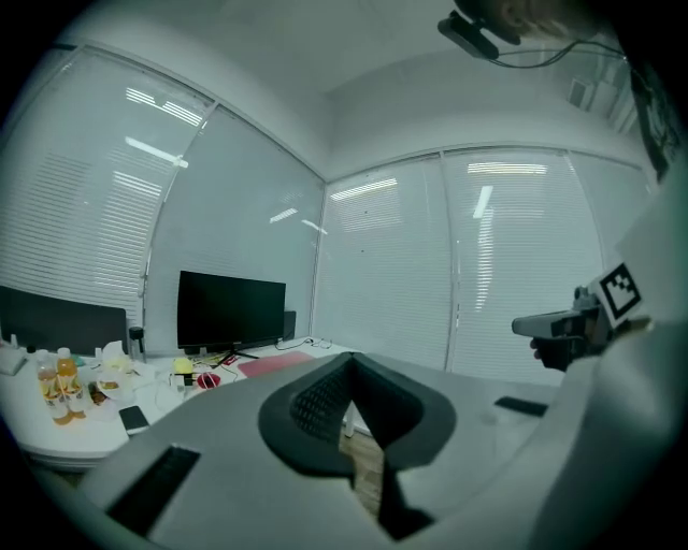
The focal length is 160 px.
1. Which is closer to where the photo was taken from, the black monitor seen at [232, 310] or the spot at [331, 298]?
The black monitor seen at [232, 310]
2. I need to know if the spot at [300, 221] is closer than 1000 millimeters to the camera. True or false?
False
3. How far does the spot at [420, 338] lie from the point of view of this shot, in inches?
39.7 inches
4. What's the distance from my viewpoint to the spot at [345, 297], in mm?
1353 millimeters
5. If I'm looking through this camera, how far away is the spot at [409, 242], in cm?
114.0 centimeters
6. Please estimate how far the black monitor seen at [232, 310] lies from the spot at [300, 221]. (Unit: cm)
94.7 centimeters
